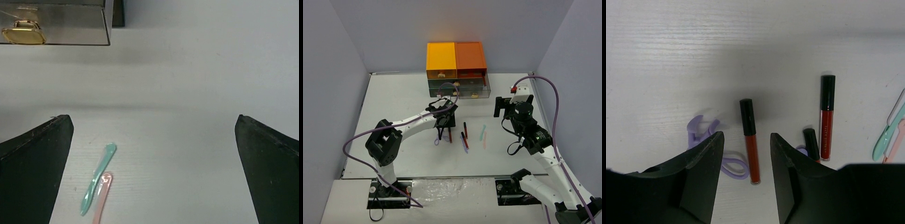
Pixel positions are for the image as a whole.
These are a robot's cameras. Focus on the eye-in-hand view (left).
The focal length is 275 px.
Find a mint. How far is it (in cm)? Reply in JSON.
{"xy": [97, 179], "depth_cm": 39.2}
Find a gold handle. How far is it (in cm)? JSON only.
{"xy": [24, 33], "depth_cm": 25.8}
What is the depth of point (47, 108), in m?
0.43
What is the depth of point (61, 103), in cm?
44.0
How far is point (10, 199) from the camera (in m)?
0.09
